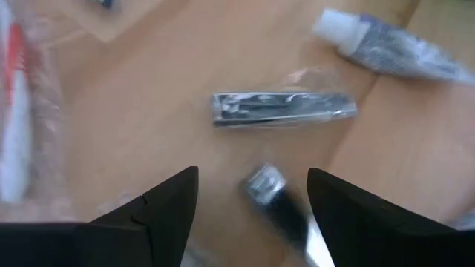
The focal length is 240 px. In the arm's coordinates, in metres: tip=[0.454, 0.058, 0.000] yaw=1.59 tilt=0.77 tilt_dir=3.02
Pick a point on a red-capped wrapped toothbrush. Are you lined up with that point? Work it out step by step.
Red-capped wrapped toothbrush: at (12, 104)
Spot straight below the gripper: (255, 179)
Gap right in the image ~ -0.109 m
Gap up in the image ~ 0.027 m
Image right, in the arm's axes = (cos(yaw), sin(yaw)) = (cos(1.59), sin(1.59)) = (-0.019, 1.000)
Image up, in the arm's axes = (-sin(yaw), cos(yaw)) = (-1.000, -0.019)
Move = gap right * image right + gap up * image up = -0.109 * (-0.019, 1.000) + 0.027 * (-1.000, -0.019) = (-0.025, -0.110) m
Goal = tip + move = (0.454, 0.058) + (-0.025, -0.110) = (0.429, -0.052) m
Length of the move = sqrt((-0.025)**2 + (-0.110)**2) = 0.113 m
Lined up (within 0.02 m)? 0.113 >= 0.02, so no
